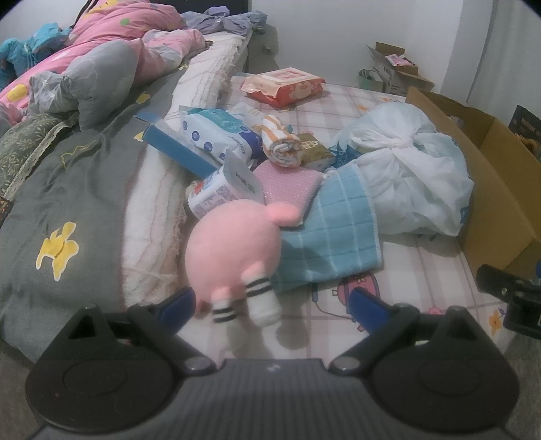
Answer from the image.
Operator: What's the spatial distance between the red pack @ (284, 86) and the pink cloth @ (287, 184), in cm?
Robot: About 30.9 cm.
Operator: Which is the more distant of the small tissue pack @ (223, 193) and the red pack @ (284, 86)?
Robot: The red pack.
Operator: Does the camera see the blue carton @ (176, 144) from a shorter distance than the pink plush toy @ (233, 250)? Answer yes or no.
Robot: No.
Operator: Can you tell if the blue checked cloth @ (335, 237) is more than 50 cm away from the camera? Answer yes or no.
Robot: No.
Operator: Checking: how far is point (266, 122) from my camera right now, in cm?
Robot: About 35.8 cm.
